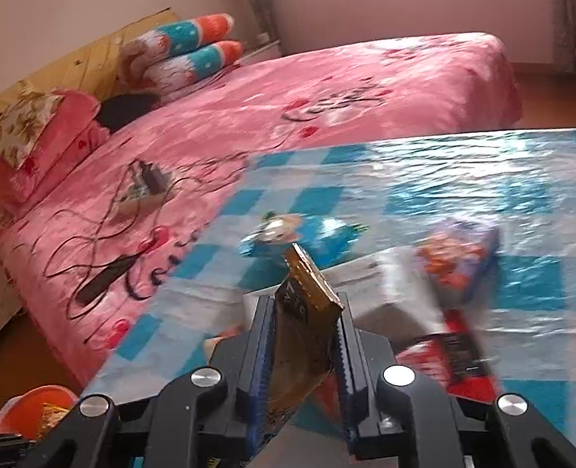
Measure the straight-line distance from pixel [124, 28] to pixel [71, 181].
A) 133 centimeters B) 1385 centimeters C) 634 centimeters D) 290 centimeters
A) 133 centimeters
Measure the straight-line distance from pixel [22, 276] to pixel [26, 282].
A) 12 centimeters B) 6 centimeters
B) 6 centimeters
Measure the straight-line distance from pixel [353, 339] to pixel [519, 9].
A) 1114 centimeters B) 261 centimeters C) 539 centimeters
B) 261 centimeters
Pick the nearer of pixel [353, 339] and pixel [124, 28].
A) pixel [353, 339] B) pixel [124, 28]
A) pixel [353, 339]
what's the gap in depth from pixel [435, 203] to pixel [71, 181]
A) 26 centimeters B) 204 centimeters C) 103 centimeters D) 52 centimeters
C) 103 centimeters
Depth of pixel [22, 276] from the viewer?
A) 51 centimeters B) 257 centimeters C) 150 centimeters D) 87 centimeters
D) 87 centimeters
